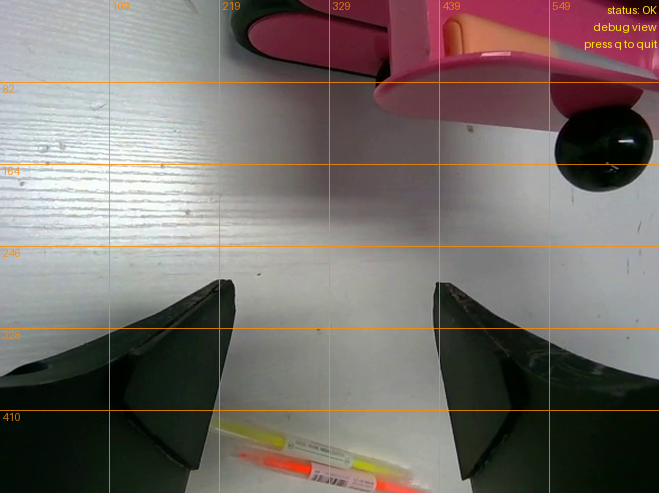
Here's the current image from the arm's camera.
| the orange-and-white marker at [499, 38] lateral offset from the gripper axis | 52 mm to the right |
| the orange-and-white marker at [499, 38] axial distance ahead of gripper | 53 mm |
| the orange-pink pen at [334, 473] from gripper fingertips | 174 mm |
